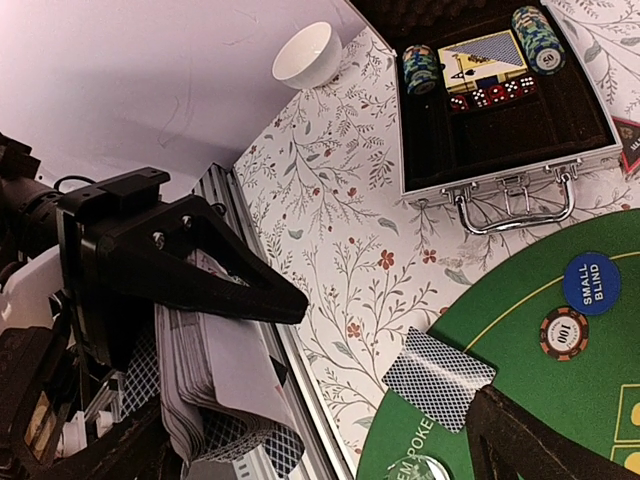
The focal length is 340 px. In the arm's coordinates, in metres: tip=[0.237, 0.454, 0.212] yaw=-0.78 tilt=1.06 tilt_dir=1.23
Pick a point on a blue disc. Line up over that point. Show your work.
Blue disc: at (592, 277)
Going straight down, the gripper lands at: (478, 389)
Offset right in the picture ≈ 0.108 m
Offset up in the picture ≈ 0.064 m
Picture right, in the arm's axes = (cos(yaw), sin(yaw)) = (cos(-0.78), sin(-0.78)) = (0.711, -0.703)
Picture up, in the arm's axes = (-sin(yaw), cos(yaw)) = (0.703, 0.711)
Move = offset right × picture right + offset up × picture up = 0.108 × (0.711, -0.703) + 0.064 × (0.703, 0.711) = (0.122, -0.030) m
Target = tip + move = (0.237, 0.454) + (0.122, -0.030) = (0.359, 0.424) m
Distance to move = √(0.122² + (-0.030)²) = 0.126 m
Lined up before the move (within 0.02 m)? 0.126 ≥ 0.02, so no
